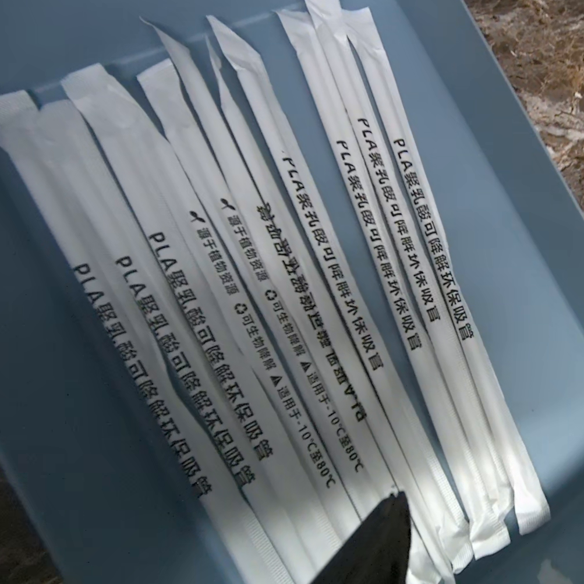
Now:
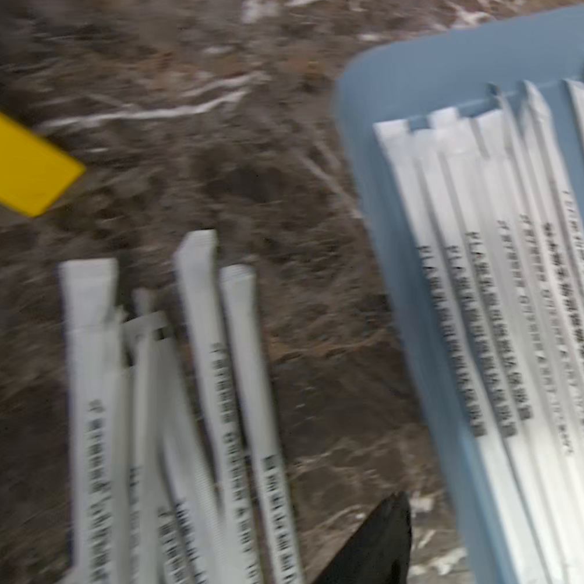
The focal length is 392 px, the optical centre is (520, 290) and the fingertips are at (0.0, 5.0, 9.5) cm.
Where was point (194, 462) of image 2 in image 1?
out of view
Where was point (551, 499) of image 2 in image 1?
[312, 546]
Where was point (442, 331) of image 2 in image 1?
[129, 373]
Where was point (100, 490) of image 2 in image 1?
out of view
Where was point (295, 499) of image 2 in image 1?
out of view
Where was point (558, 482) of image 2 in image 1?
[320, 523]
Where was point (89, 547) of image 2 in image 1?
out of view
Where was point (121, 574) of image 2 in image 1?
out of view
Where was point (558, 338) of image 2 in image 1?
[297, 347]
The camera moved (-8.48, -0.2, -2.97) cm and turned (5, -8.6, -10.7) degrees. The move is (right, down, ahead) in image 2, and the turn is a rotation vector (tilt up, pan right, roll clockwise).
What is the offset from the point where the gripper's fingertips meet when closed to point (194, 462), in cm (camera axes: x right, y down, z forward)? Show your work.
Same point in image 1: out of view, so can't triangulate
Depth by eye: about 16.9 cm
Right of the camera: about -14.1 cm
Down from the camera: about 7.0 cm
From the fingertips = (right, down, depth) - fingertips = (-14.1, 7.0, 16.9) - (0.0, 5.0, 9.5) = (-14.1, 2.0, 7.4) cm
Between the fingers? no
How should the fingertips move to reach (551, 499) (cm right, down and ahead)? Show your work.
Same point in image 1: (312, 546)
Lens distortion: small
Without the rotation = (312, 546) rotated by (-5, 8.6, 10.7) degrees = (328, 538)
Parallax in x = 328 - 551 = -223 px
Pixels from centre = 328 - 520 = -192 px
Depth = (focal length * move right - pixels from centre * move ahead) / parallax = (392 * (-8.48) - (-192) * (-2.97)) / (-223) = (-3324.16 - 570.24) / (-223) = -3894.4 / (-223) = 17.5 cm
Right of the camera: about 1.4 cm
Down from the camera: about 8.8 cm
From the fingertips = (right, down, depth) - fingertips = (1.4, 8.8, 17.5) - (0.0, 5.0, 9.5) = (1.4, 3.8, 8.0) cm
Between the fingers? no
